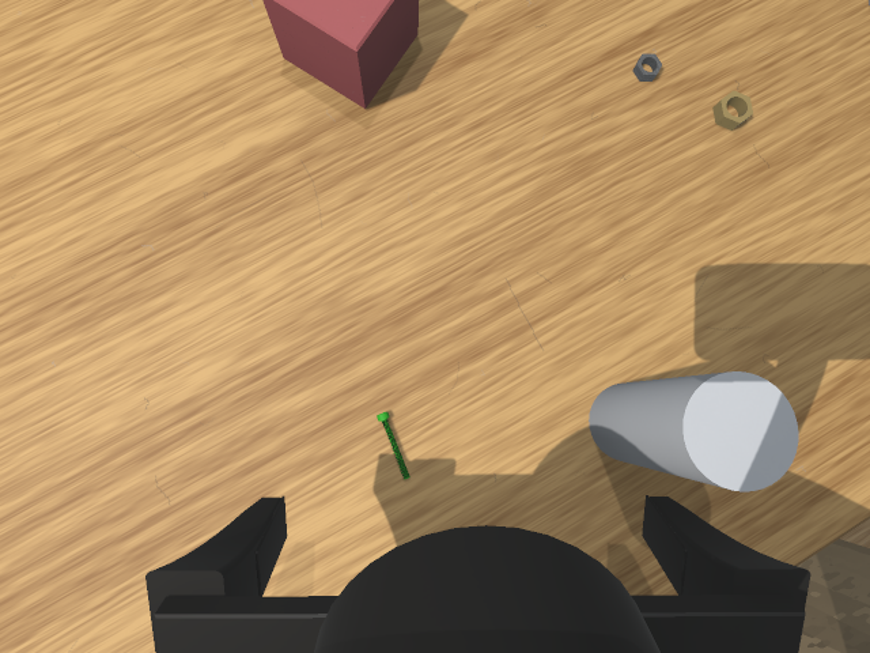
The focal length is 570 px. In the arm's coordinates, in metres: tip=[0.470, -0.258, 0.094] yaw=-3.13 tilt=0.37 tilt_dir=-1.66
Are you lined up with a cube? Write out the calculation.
Cube: at (345, 40)
Spot straight below the gripper: (450, 487)
Gap right in the picture ≈ -0.039 m
Gap up in the picture ≈ 0.157 m
Picture right, in the arm's axes = (cos(yaw), sin(yaw)) = (cos(-3.13), sin(-3.13)) = (-1.000, -0.012)
Picture up, in the arm's axes = (-sin(yaw), cos(yaw)) = (0.012, -1.000)
Move = gap right × picture right + gap up × picture up = -0.039 × (-1.000, -0.012) + 0.157 × (0.012, -1.000) = (0.041, -0.157) m
Goal = tip + move = (0.470, -0.258) + (0.041, -0.157) = (0.511, -0.415) m
Distance to move = √(0.041² + (-0.157)²) = 0.162 m
Lined up (within 0.02 m)? 0.162 ≥ 0.02, so no
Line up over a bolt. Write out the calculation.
Bolt: at (393, 442)
Spot straight below the gripper: (450, 487)
Gap right in the picture ≈ -0.023 m
Gap up in the picture ≈ 0.017 m
Picture right, in the arm's axes = (cos(yaw), sin(yaw)) = (cos(-3.13), sin(-3.13)) = (-1.000, -0.012)
Picture up, in the arm's axes = (-sin(yaw), cos(yaw)) = (0.012, -1.000)
Move = gap right × picture right + gap up × picture up = -0.023 × (-1.000, -0.012) + 0.017 × (0.012, -1.000) = (0.023, -0.017) m
Goal = tip + move = (0.470, -0.258) + (0.023, -0.017) = (0.493, -0.275) m
Distance to move = √(0.023² + (-0.017)²) = 0.029 m
Lined up before moving (within 0.02 m)? 0.029 ≥ 0.02, so no
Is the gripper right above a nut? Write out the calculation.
Nut: at (650, 61)
Spot straight below the gripper: (450, 487)
Gap right in the picture ≈ 0.086 m
Gap up in the picture ≈ 0.177 m
Picture right, in the arm's axes = (cos(yaw), sin(yaw)) = (cos(-3.13), sin(-3.13)) = (-1.000, -0.012)
Picture up, in the arm's axes = (-sin(yaw), cos(yaw)) = (0.012, -1.000)
Move = gap right × picture right + gap up × picture up = 0.086 × (-1.000, -0.012) + 0.177 × (0.012, -1.000) = (-0.084, -0.178) m
Goal = tip + move = (0.470, -0.258) + (-0.084, -0.178) = (0.386, -0.436) m
Distance to move = √((-0.084)² + (-0.178)²) = 0.197 m
Lined up (within 0.02 m)? 0.197 ≥ 0.02, so no
